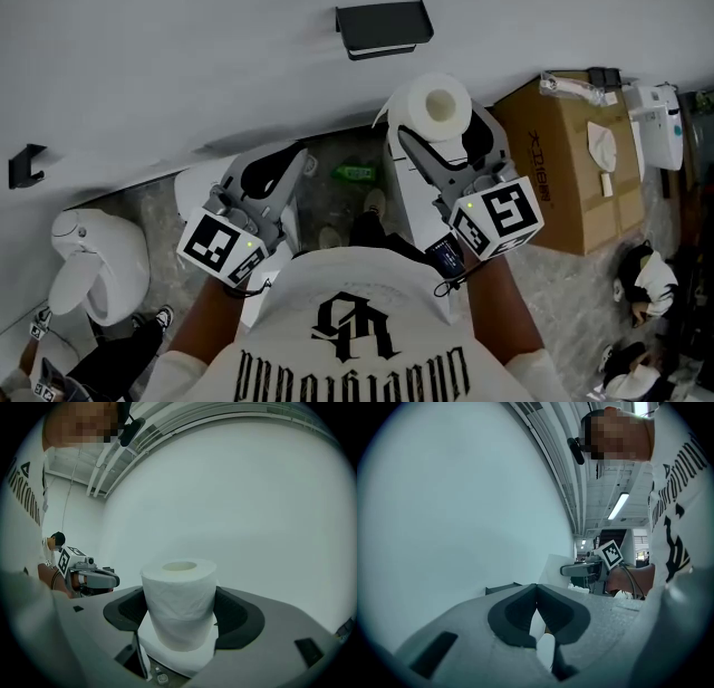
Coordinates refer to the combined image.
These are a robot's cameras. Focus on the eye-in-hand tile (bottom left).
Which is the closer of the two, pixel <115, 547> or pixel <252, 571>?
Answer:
Pixel <252, 571>
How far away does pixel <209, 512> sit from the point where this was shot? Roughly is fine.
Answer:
14 in
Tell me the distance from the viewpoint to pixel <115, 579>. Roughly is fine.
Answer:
6 in
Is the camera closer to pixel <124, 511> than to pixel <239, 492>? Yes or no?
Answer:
No
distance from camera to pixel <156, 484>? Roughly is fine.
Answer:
23 in
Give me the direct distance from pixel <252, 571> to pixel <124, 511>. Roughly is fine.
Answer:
45 in
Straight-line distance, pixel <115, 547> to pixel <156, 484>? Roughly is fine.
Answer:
31 in
